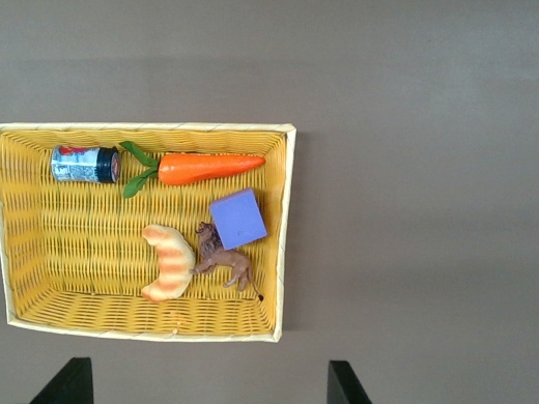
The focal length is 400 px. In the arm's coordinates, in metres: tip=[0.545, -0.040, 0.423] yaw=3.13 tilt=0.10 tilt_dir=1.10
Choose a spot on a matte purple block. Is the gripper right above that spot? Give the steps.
Matte purple block: at (236, 217)
Where the gripper would land: (241, 213)
Gap right in the image ≈ -0.006 m
Gap up in the image ≈ -0.004 m
Image right, in the arm's axes = (cos(yaw), sin(yaw)) = (cos(3.13), sin(3.13)) = (-1.000, 0.012)
Image up, in the arm's axes = (-sin(yaw), cos(yaw)) = (-0.012, -1.000)
Move = gap right × image right + gap up × image up = -0.006 × (-1.000, 0.012) + (-0.004) × (-0.012, -1.000) = (0.006, 0.004) m
Target = tip + move = (0.545, -0.040) + (0.006, 0.004) = (0.551, -0.036) m
Distance to move = √(0.006² + 0.004²) = 0.007 m
Lined up (within 0.02 m)? 0.007 < 0.02, so yes
